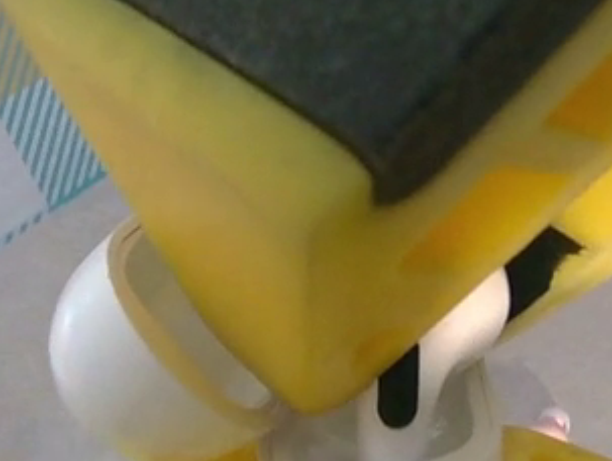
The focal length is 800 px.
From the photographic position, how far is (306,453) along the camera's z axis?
6.5 centimetres

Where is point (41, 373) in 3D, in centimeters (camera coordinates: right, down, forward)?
(-13.7, 7.4, 43.8)

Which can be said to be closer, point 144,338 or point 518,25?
point 518,25

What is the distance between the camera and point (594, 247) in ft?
0.231

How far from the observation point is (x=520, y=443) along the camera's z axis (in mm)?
79

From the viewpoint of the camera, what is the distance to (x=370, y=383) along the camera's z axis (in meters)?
0.062

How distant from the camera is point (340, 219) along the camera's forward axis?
0.033 metres

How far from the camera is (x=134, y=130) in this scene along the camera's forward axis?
0.042 m

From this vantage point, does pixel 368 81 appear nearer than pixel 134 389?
Yes

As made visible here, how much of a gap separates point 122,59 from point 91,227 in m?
0.540

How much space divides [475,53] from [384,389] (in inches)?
1.66

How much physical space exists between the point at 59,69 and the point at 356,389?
1.21 inches

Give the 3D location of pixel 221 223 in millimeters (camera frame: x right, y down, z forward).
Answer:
(-4, 0, 41)

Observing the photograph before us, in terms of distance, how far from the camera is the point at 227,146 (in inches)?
1.38

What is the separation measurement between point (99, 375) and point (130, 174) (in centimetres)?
2.0

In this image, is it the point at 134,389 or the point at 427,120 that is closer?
the point at 427,120

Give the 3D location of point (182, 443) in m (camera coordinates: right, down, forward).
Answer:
(-0.009, 0.016, 0.064)

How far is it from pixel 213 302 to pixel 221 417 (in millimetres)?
10

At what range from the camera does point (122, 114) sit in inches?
1.64

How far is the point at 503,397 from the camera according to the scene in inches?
12.88
